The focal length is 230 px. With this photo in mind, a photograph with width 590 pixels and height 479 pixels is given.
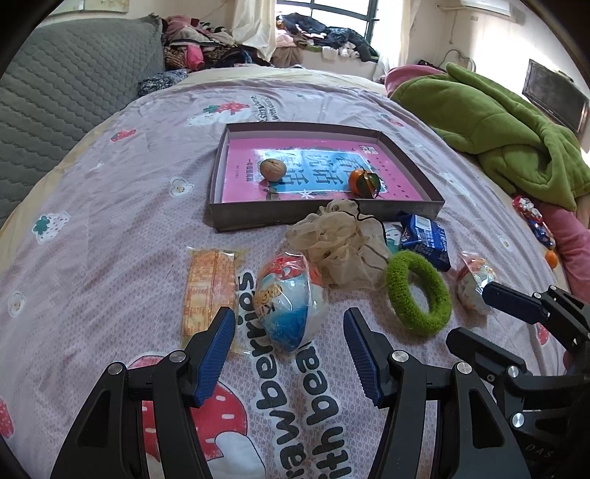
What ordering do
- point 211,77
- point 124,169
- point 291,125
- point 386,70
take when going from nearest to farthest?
1. point 124,169
2. point 291,125
3. point 211,77
4. point 386,70

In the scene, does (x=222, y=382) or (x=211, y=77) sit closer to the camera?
(x=222, y=382)

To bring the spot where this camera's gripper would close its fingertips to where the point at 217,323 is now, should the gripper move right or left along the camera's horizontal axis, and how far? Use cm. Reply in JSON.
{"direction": "left", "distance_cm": 3.5}

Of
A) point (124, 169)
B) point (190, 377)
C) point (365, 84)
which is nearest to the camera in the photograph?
point (190, 377)

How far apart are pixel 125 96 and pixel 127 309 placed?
3.623 ft

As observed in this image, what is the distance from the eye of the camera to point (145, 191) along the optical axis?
0.814 ft

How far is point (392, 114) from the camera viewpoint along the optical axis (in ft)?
1.891

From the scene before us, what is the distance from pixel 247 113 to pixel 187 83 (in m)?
0.740

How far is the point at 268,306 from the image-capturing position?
5.52 inches

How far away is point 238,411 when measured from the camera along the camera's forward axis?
0.400 feet

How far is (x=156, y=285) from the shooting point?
0.172m

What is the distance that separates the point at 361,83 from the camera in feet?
3.352

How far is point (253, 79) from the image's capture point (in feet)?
2.218

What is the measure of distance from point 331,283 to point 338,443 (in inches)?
4.70

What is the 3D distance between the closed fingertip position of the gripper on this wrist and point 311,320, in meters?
0.017

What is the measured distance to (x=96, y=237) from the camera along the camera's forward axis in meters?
0.194

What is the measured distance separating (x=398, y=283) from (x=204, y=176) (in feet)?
0.866

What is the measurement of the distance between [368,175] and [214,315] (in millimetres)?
234

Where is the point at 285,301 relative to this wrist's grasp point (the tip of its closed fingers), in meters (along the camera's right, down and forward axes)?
(-0.003, -0.005, 0.006)

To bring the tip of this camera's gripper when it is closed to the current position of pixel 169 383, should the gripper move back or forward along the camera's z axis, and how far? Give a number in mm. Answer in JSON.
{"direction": "back", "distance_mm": 71}

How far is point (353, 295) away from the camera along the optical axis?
18.4 centimetres

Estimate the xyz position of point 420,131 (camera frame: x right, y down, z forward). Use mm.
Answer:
(368, -345, 503)

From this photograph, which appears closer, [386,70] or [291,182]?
[291,182]

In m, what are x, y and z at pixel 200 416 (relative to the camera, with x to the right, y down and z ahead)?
(-0.061, 0.110, 0.114)

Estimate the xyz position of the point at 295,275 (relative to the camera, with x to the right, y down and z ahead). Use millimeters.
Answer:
(2, 15, 146)

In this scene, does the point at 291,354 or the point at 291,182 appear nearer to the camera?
the point at 291,354

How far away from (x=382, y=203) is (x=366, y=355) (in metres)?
0.200
